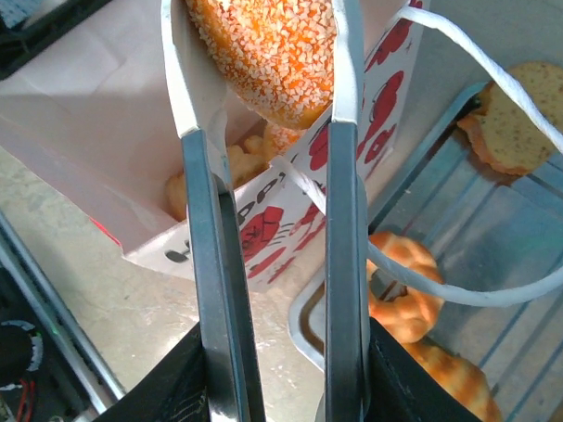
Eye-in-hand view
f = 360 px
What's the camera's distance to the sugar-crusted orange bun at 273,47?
4.5 inches
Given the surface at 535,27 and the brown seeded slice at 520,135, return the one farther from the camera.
the surface at 535,27
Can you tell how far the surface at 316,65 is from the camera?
4.5 inches
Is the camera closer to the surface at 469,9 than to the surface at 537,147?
no
